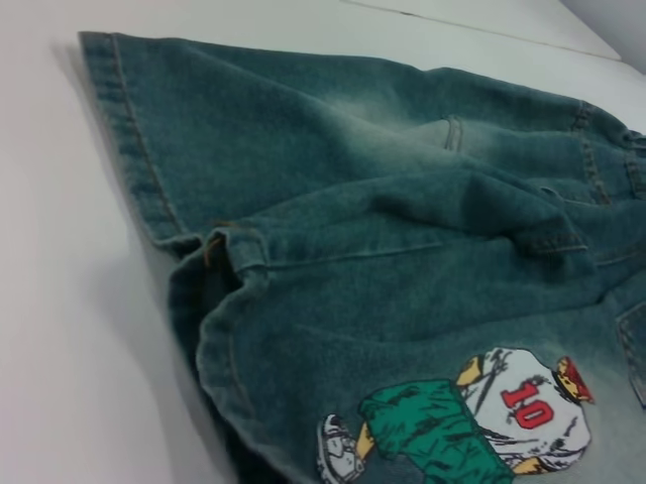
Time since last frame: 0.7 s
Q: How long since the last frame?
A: 0.7 s
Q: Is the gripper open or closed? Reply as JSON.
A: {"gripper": "not visible"}
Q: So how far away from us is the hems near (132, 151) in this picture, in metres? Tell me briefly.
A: Around 0.286 metres.
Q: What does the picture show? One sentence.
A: A piece of blue denim clothing with a printed cartoon figure lies crumpled on a white surface.
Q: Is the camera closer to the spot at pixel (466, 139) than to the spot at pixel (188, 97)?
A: Nope
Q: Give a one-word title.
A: Denim
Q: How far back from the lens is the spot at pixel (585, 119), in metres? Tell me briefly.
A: 0.509 metres from the camera.
